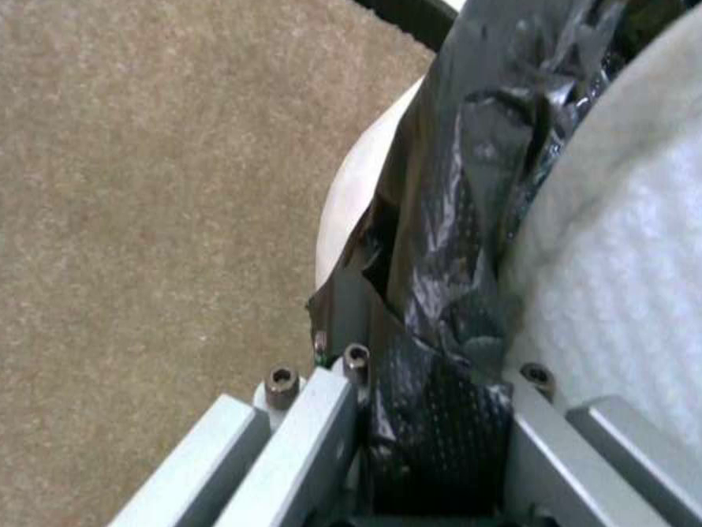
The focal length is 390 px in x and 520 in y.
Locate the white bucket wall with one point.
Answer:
(354,192)

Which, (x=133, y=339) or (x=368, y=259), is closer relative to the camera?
(x=368, y=259)

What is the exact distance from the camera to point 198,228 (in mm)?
344

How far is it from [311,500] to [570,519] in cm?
4.7

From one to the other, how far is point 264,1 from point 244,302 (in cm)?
22.6

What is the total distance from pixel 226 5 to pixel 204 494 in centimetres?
38.0

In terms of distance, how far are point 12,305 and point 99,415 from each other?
8.8 centimetres

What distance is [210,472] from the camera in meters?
0.071

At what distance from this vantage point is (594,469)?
0.231 feet

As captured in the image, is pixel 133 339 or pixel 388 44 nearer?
pixel 133 339

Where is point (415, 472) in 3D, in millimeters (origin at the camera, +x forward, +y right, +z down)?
(83, 14, 34)

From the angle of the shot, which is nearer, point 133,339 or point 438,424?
point 438,424

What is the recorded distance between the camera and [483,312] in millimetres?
82

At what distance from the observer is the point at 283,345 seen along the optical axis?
0.372m

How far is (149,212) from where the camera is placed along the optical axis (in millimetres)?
327

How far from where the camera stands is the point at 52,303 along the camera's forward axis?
29.3 centimetres

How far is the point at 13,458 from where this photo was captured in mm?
278

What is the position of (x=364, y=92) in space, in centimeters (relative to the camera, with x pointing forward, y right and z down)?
(42.6, 1.4, -14.2)
